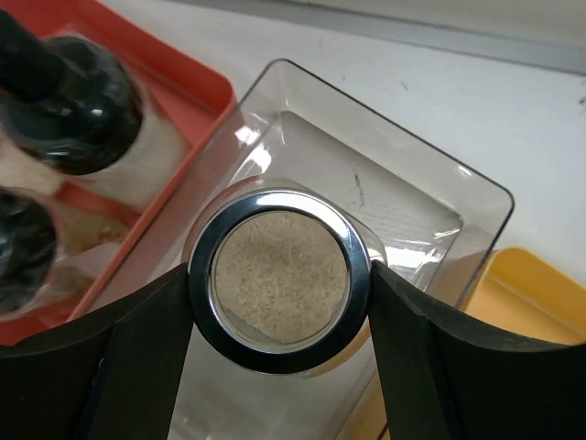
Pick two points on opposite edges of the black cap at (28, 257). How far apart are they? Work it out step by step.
Actual size ≈ 4.6 cm
Endpoints: (28, 197), (28, 302)
Apparent size = 302 − 197 = 105 px
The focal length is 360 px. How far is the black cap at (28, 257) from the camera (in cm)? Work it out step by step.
Depth = focal length × actual size / apparent size = 360 × 4.6 / 105 = 15.8 cm
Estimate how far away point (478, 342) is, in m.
0.066
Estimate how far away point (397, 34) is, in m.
0.283
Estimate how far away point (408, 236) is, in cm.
24.7
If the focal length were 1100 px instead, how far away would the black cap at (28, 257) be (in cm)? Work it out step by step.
Depth = focal length × actual size / apparent size = 1100 × 4.6 / 105 = 48.2 cm
